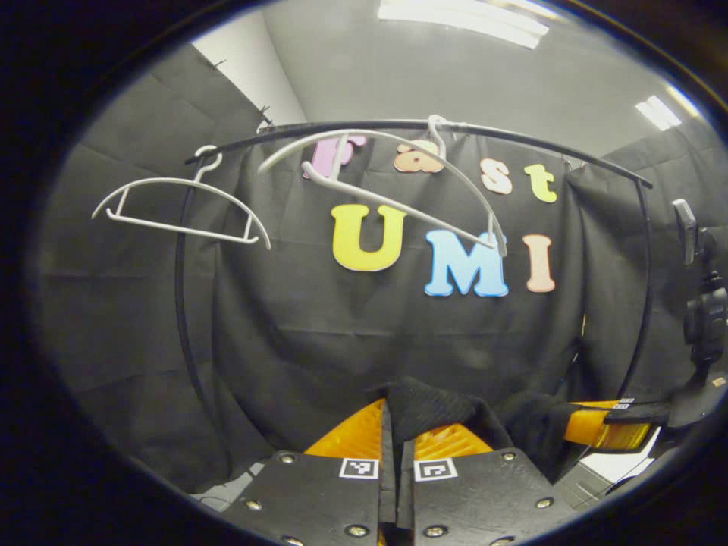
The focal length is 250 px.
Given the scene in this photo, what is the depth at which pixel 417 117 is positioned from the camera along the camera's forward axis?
207.5 cm

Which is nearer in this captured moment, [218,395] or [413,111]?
[218,395]

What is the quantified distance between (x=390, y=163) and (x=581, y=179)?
99.5 centimetres

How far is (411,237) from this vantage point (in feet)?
2.949

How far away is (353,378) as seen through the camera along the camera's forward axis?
79.3 centimetres

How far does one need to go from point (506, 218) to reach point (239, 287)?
45.00 inches

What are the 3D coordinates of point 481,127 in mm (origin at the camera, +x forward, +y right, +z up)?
(272, 168, 253)

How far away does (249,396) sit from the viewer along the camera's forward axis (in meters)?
0.813

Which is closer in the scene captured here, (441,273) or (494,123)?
(441,273)

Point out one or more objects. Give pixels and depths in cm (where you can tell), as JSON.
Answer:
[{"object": "bare white hanger", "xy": [397, 206]}, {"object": "curved black rail", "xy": [382, 123], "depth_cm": 29.7}, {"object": "black knitted garment", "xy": [436, 406], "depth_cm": 10.4}]

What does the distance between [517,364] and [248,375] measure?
3.425ft

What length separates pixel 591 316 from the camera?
2.079ft

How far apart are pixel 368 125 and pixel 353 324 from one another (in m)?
0.713

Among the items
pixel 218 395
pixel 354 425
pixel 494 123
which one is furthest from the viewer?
pixel 494 123

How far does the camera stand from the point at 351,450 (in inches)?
2.81

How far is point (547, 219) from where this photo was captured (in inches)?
31.77

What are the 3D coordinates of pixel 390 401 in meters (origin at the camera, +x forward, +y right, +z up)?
(0.113, 0.012, -0.079)

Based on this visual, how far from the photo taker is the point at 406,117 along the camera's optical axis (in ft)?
6.951
